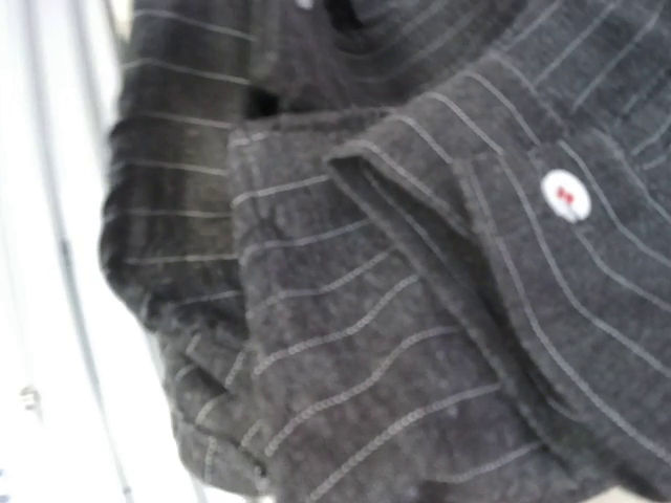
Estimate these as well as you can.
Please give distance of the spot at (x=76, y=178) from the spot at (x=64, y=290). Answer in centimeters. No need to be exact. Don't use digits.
Five centimetres.
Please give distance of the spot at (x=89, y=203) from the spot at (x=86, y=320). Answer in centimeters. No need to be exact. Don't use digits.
Five centimetres.
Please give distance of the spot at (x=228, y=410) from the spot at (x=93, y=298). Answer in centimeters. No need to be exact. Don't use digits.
Eleven centimetres.
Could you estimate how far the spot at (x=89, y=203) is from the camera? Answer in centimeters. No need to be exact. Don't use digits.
Twenty centimetres.
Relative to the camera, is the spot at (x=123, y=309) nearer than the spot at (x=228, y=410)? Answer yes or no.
No.
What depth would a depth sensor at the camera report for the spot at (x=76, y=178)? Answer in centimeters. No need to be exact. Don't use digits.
Twenty-one centimetres.
